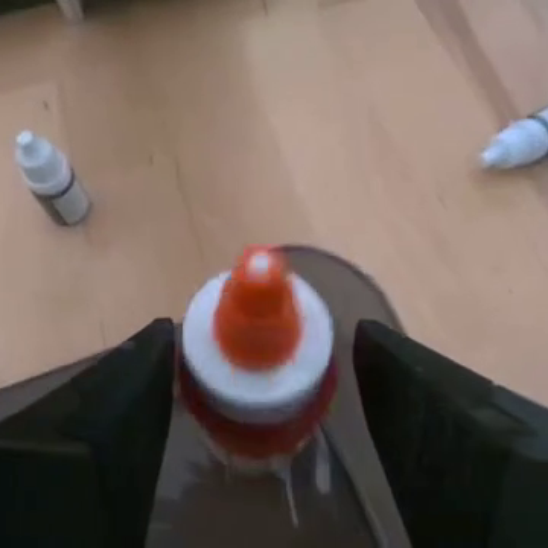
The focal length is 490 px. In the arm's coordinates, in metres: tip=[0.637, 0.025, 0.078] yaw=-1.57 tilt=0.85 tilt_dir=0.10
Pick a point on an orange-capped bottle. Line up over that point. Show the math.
Orange-capped bottle: pixel (258, 358)
Where the gripper would land: (266, 357)
Gap right in the image ~ -0.001 m
Gap up in the image ~ -0.008 m
Image right, in the arm's axes = (cos(yaw), sin(yaw)) = (cos(-1.57), sin(-1.57)) = (0.001, -1.000)
Image up, in the arm's axes = (-sin(yaw), cos(yaw)) = (1.000, 0.001)
Move = gap right * image right + gap up * image up = -0.001 * (0.001, -1.000) + (-0.008) * (1.000, 0.001) = (-0.008, 0.001) m
Goal = tip + move = (0.637, 0.025) + (-0.008, 0.001) = (0.629, 0.026) m
Length of the move = sqrt((-0.008)**2 + 0.001**2) = 0.008 m
Lined up already (within 0.02 m)? 0.008 < 0.02, so yes
